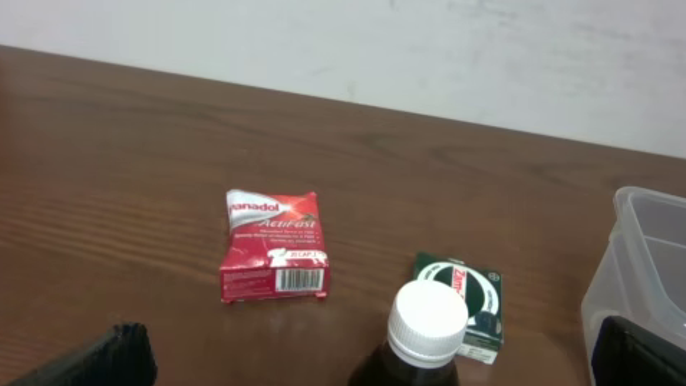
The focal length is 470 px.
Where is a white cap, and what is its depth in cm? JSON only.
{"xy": [426, 323], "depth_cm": 17.4}
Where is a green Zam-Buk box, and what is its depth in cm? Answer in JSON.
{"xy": [475, 283], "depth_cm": 31.7}
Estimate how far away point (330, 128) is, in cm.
55.1
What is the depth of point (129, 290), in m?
0.308
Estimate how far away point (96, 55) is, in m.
0.616
